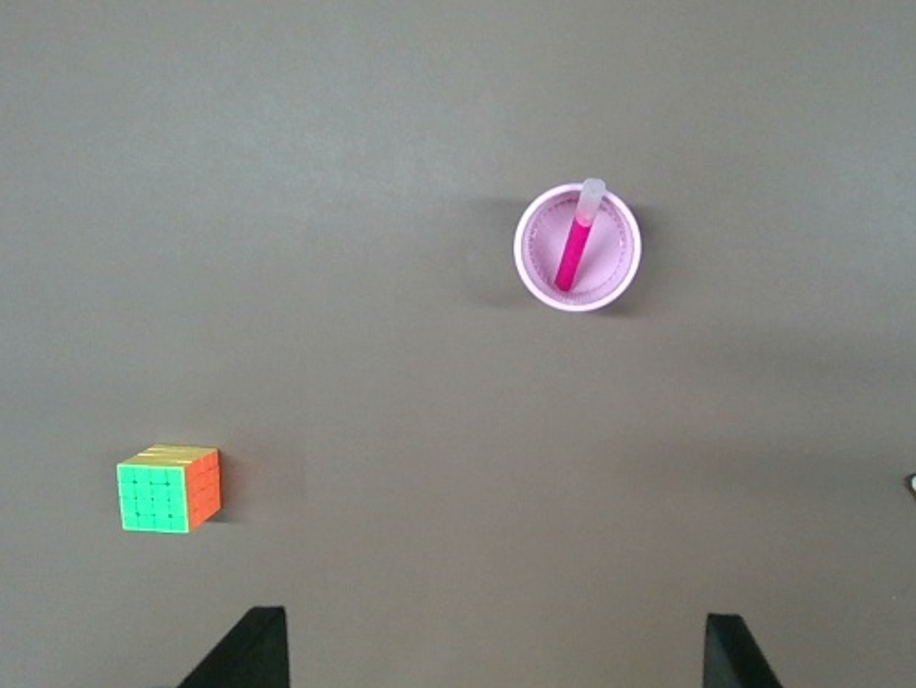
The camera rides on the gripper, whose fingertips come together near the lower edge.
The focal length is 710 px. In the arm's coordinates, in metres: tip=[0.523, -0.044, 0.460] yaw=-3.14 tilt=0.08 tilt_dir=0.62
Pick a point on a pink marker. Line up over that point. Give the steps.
Pink marker: at (595, 187)
Spot straight below the gripper: (563, 387)
Offset right in the image ≈ 0.027 m
Offset up in the image ≈ 0.153 m
Image right, in the arm's axes = (cos(yaw), sin(yaw)) = (cos(-3.14), sin(-3.14)) = (-1.000, -0.002)
Image up, in the arm's axes = (-sin(yaw), cos(yaw)) = (0.002, -1.000)
Move = offset right * image right + offset up * image up = 0.027 * (-1.000, -0.002) + 0.153 * (0.002, -1.000) = (-0.027, -0.153) m
Goal = tip + move = (0.523, -0.044) + (-0.027, -0.153) = (0.496, -0.197) m
Length of the move = sqrt((-0.027)^2 + (-0.153)^2) = 0.155 m
Lined up before moving (within 0.02 m)? 0.155 >= 0.02, so no
